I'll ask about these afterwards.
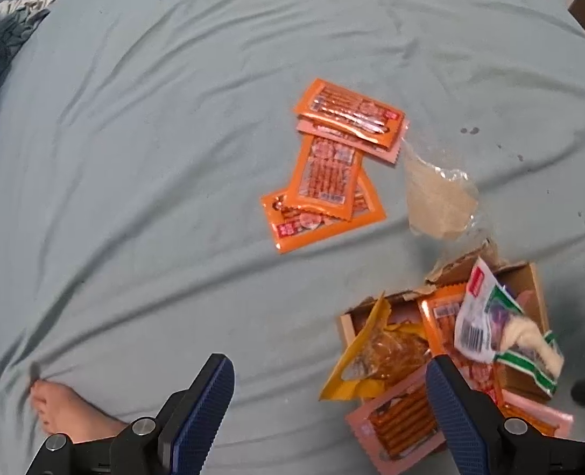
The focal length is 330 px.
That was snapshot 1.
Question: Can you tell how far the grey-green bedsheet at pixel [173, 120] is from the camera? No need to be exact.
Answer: 0.37m

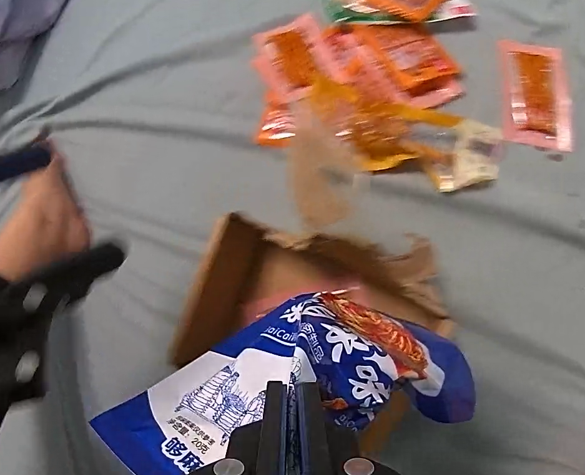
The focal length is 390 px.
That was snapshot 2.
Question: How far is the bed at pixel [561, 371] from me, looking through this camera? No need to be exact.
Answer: 0.19m

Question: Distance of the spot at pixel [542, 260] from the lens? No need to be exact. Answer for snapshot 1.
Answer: 0.28m

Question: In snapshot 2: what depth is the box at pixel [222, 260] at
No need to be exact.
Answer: 0.25m

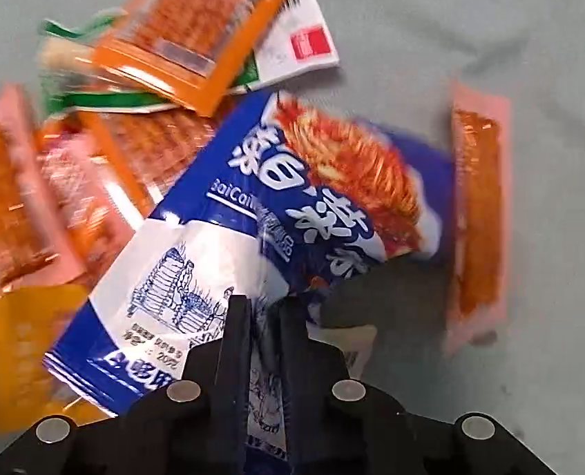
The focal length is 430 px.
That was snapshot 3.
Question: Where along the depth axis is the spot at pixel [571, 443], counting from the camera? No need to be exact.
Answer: 0.13m

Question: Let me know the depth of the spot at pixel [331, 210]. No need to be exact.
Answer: 0.11m

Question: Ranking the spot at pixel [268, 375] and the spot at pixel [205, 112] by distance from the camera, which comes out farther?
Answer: the spot at pixel [205, 112]

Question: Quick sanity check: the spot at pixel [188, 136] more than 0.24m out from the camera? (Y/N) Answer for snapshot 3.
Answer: N

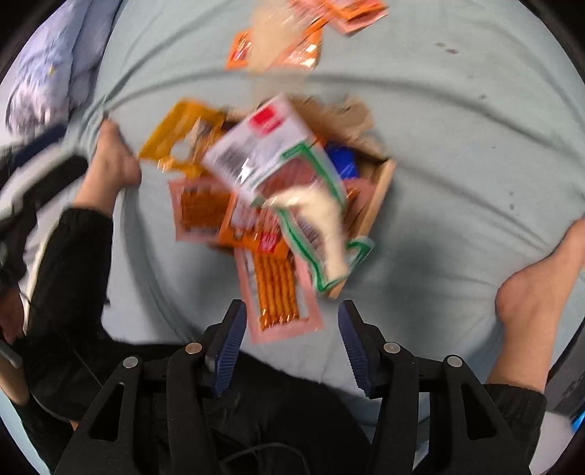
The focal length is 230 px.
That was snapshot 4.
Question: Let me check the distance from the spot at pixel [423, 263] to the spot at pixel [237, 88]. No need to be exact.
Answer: 0.19m

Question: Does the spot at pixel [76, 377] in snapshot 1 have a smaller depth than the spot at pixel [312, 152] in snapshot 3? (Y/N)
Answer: N

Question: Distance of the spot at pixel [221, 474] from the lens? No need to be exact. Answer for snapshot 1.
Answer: 0.26m

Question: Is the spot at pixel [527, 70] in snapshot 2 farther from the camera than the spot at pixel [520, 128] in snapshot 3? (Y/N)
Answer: Y

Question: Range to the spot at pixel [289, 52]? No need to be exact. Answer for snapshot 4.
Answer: 0.12m

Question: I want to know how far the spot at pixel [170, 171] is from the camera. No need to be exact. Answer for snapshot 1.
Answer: 0.35m

